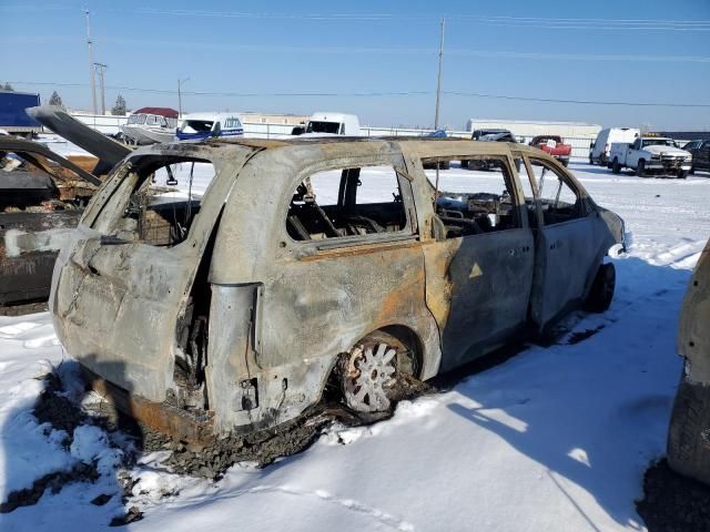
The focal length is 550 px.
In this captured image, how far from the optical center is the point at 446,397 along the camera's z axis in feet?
12.4

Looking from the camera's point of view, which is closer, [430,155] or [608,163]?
[430,155]

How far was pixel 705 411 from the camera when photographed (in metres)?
2.59

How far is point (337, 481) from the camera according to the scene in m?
2.82

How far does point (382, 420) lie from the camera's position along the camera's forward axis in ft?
11.3

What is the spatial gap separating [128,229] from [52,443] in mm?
1403

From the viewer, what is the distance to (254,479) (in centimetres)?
287

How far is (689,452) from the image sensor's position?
2.70m

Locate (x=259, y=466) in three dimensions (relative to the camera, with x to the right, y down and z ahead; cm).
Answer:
(-53, 110, 304)

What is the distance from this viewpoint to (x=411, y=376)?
3.80 meters

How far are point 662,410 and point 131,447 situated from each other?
333cm

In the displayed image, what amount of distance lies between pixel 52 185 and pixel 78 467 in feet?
13.0

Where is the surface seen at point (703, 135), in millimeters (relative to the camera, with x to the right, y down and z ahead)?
(32307, -12070, 51281)

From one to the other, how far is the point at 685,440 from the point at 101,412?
3.31m

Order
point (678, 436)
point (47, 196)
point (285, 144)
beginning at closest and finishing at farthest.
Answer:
point (678, 436)
point (285, 144)
point (47, 196)

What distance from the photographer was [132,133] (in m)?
22.8

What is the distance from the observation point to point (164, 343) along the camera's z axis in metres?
2.79

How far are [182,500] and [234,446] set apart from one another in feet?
1.77

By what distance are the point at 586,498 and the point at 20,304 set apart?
536cm

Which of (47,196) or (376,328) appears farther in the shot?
(47,196)

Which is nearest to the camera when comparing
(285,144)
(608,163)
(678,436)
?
(678,436)

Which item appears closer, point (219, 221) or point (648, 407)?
point (219, 221)

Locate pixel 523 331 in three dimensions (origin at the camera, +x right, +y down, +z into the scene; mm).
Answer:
(1370, 538, 4516)
